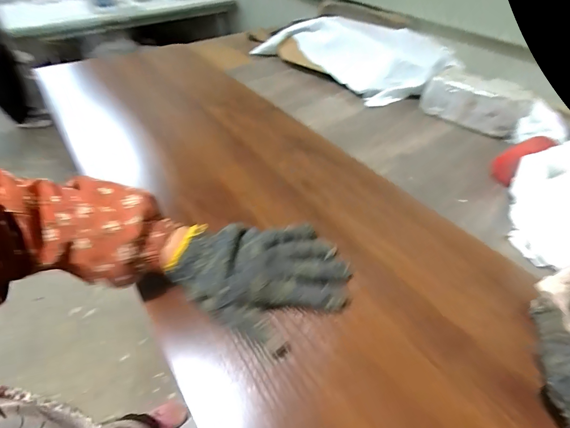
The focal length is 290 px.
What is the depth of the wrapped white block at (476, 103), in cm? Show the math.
Endpoints: (430, 80), (527, 114)
Real size ≈ 26.4 cm
Size in the image = sqrt((527 - 430)^2 + (114 - 80)^2) = 103 px
Depth = focal length * real size / size in the image = 290 * 26.4 / 103 = 74.3 cm
